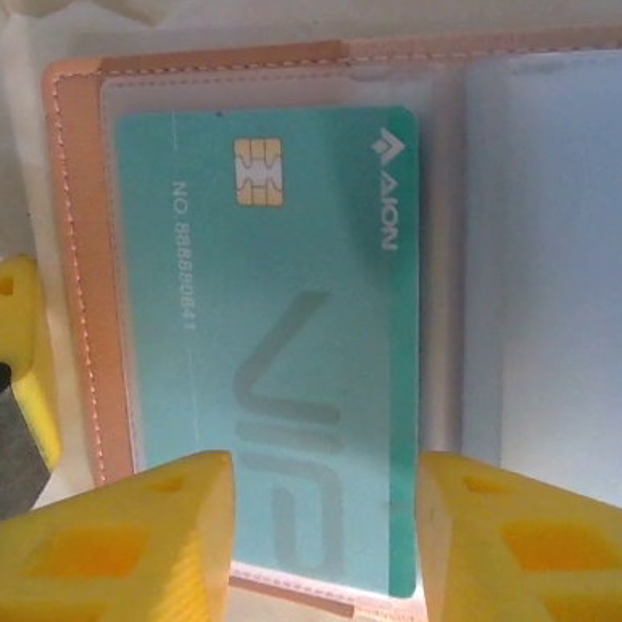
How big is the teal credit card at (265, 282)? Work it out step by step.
Actual size: about 8.4 cm
Edge pixels: (265, 110), (265, 568)
Apparent size = 568 - 110 = 458 px
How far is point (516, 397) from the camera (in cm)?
10.1
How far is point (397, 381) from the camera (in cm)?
10.4
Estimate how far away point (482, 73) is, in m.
0.097
